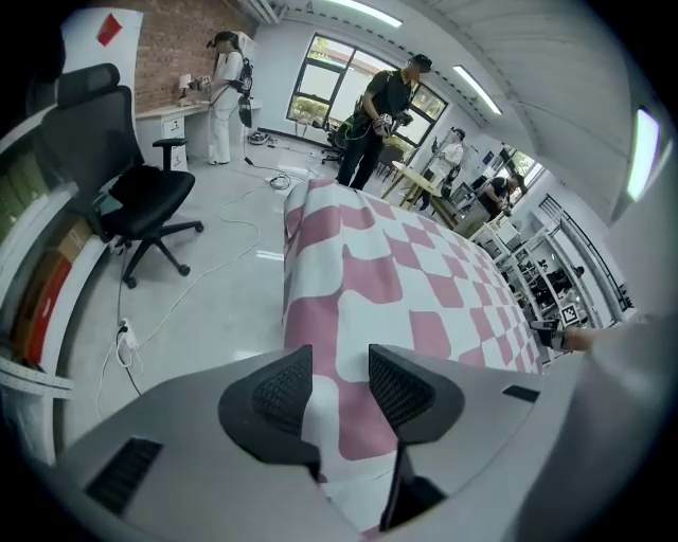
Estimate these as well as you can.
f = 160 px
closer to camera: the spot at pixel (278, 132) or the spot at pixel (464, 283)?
The spot at pixel (464, 283)
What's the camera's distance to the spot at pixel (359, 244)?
24.2 cm
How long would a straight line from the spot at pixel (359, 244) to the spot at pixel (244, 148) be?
356.3 cm
